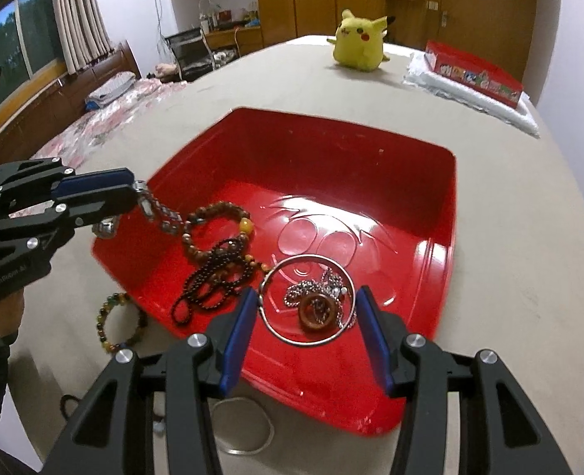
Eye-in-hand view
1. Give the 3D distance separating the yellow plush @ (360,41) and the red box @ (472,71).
27.5 centimetres
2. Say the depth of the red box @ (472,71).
38.0 centimetres
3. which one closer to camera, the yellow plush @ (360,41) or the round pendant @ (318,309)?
the round pendant
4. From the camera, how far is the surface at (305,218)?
24.6 centimetres
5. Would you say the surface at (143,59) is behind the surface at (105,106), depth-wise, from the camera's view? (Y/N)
Y
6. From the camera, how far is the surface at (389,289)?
19.4 centimetres
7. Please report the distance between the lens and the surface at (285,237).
23.6 centimetres
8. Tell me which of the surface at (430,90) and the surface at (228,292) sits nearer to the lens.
the surface at (228,292)
